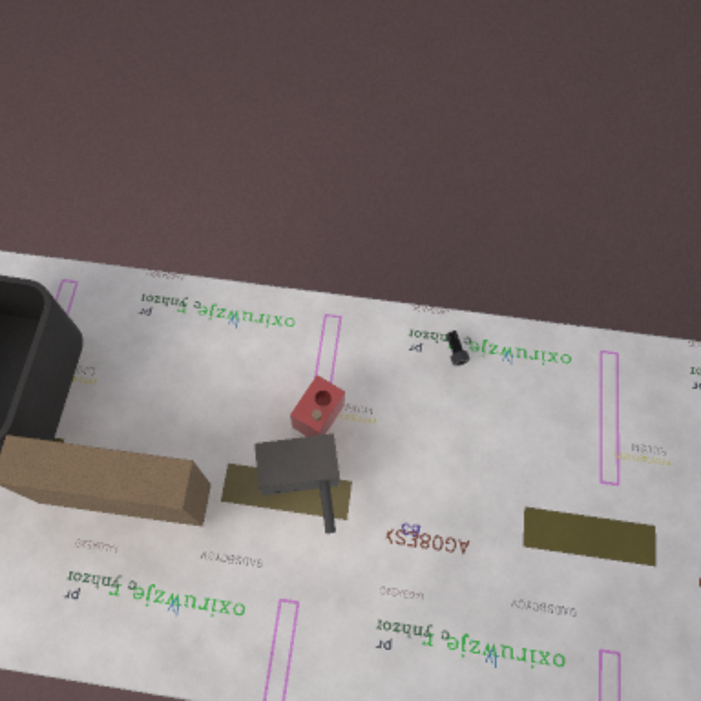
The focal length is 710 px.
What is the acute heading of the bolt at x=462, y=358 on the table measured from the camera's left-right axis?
75 deg.

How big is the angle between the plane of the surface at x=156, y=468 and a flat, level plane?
0 deg.

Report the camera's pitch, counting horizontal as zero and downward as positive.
68 deg.

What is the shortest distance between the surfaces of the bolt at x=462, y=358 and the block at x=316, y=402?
15.5 centimetres.

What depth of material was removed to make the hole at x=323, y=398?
2.6 centimetres.

